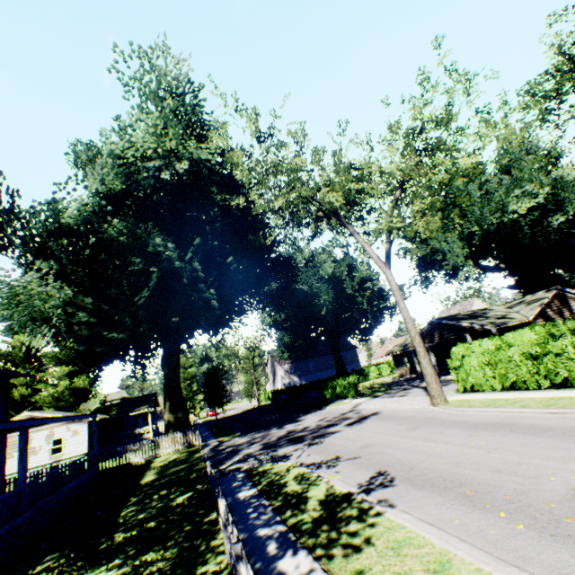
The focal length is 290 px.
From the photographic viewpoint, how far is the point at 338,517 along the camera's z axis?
703cm

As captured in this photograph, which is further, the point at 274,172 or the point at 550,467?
the point at 274,172

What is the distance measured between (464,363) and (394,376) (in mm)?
30049

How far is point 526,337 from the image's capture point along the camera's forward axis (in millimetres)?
19719

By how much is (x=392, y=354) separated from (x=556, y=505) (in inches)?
1548

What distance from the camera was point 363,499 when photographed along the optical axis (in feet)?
25.0

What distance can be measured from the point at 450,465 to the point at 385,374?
46.7 meters

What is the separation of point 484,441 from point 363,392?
2667cm

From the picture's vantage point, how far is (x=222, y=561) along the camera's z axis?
6.59m

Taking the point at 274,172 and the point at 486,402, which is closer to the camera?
the point at 486,402

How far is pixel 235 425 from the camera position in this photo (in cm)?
3406

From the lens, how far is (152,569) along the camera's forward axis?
7039mm

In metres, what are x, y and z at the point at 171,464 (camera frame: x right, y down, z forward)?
(-8.10, 12.29, 20.02)

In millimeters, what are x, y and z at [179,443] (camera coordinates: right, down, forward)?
(-9385, 13512, 24922)

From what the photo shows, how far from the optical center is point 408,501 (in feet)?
23.6

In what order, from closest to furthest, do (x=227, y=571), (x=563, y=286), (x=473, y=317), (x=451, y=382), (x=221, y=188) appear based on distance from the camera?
(x=227, y=571), (x=451, y=382), (x=473, y=317), (x=221, y=188), (x=563, y=286)

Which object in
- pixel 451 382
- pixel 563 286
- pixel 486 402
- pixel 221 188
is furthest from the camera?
pixel 563 286

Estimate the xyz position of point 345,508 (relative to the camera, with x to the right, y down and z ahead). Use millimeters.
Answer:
(1488, 5687, 7383)

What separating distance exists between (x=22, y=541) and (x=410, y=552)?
1381 centimetres

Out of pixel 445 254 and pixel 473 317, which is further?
pixel 445 254

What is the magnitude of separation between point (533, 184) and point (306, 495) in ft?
115

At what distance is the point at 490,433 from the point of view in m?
10.5

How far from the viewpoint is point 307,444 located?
1568 centimetres
